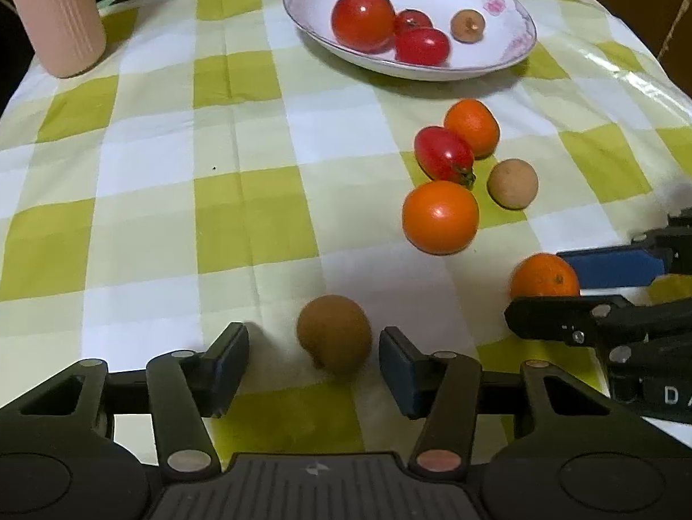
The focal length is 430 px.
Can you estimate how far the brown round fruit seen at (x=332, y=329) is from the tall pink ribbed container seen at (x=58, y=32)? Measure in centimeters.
approximately 27.4 cm
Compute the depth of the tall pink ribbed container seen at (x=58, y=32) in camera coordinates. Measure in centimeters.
approximately 23.4 cm
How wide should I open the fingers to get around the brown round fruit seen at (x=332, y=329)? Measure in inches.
approximately 1.0 in
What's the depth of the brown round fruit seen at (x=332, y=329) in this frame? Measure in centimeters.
approximately 14.8 cm
